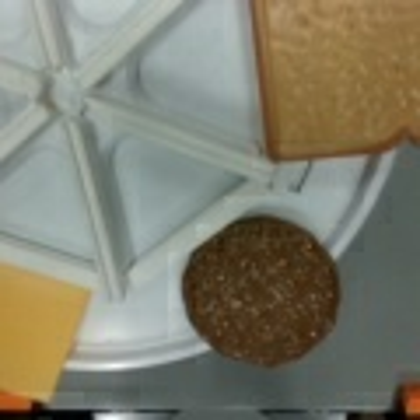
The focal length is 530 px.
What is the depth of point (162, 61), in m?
0.217
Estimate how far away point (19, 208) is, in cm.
24.0
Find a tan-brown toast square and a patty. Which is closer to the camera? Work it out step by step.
Tan-brown toast square: at (337, 75), depth ≈ 20.2 cm
Patty: at (264, 292), depth ≈ 24.6 cm
Compare the depths: 20.2 < 24.6
Closer to the camera: tan-brown toast square
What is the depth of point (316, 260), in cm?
24.1
